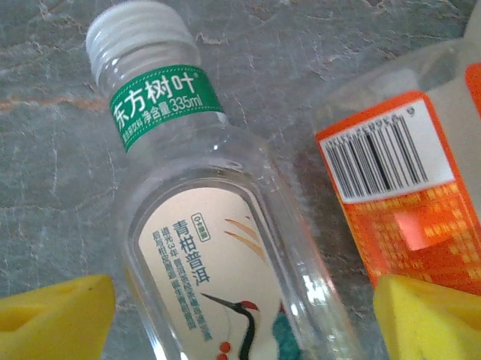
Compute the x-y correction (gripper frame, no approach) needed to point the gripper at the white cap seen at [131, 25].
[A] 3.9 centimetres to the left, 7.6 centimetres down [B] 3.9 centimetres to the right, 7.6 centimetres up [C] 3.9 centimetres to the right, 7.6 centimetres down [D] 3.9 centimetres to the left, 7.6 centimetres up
D

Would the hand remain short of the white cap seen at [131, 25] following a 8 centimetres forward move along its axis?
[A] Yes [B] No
B

